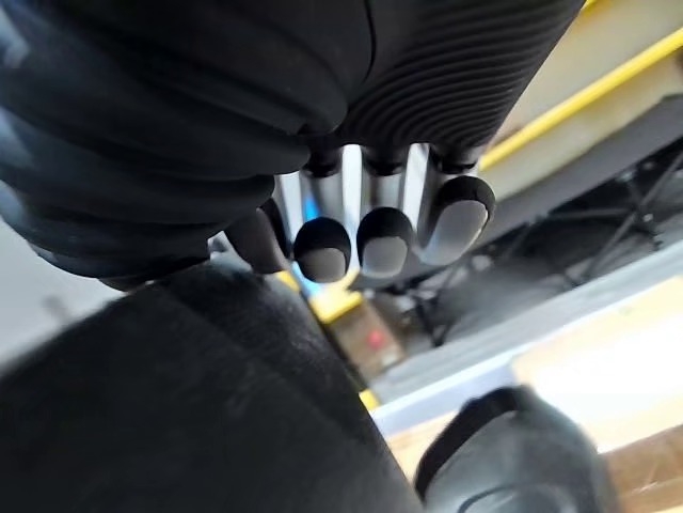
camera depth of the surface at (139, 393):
44 millimetres
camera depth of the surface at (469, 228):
107 millimetres
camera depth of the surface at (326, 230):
112 millimetres
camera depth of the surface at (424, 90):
68 millimetres
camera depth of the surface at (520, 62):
62 millimetres
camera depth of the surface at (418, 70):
63 millimetres
